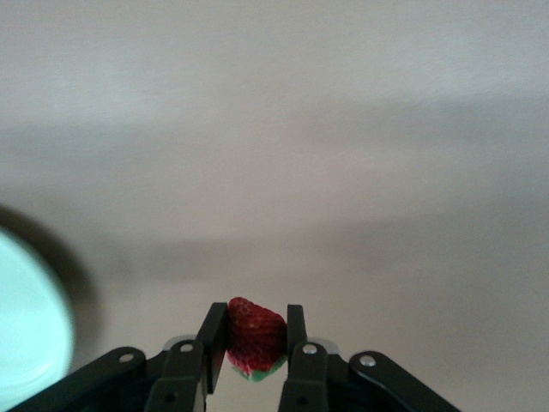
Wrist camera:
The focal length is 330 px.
does the red strawberry at (254, 339) sit closer to the lens than pixel (473, 216) does
(a) Yes
(b) No
Answer: a
How far does pixel (302, 390) lie from the point of view of this shot?
(a) 0.192 meters
(b) 0.041 meters
(c) 0.417 meters
(d) 0.089 meters
Answer: d
What depth would a depth sensor at the camera report for pixel (462, 48)?
(a) 0.226 meters
(b) 0.148 meters
(c) 0.096 meters
Answer: a
Which is closer: pixel (266, 323), pixel (184, 239)?
(a) pixel (184, 239)
(b) pixel (266, 323)
Answer: b
What's the as-the-crow-flies distance from pixel (462, 48) to pixel (302, 390)?
(a) 0.911 meters
(b) 1.765 meters
(c) 0.243 meters
(d) 0.470 meters
Answer: c
The red strawberry at (254, 339) to pixel (473, 216), how far?
(a) 0.297 meters
(b) 0.209 meters
Answer: b
